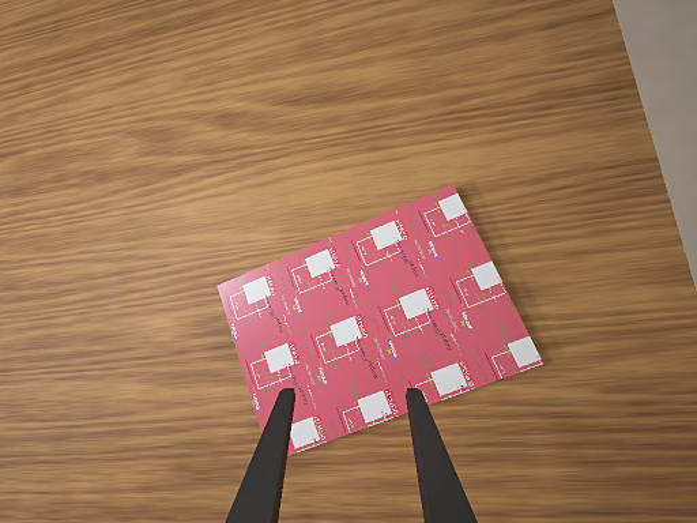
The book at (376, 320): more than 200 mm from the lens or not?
Yes

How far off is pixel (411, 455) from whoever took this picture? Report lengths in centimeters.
Approximately 23.1 cm

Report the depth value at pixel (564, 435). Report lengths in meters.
Approximately 0.217 m

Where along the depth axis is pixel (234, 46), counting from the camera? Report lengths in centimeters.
Approximately 31.4 cm

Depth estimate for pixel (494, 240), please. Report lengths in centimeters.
Approximately 24.4 cm

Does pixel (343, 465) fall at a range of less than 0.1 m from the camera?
No

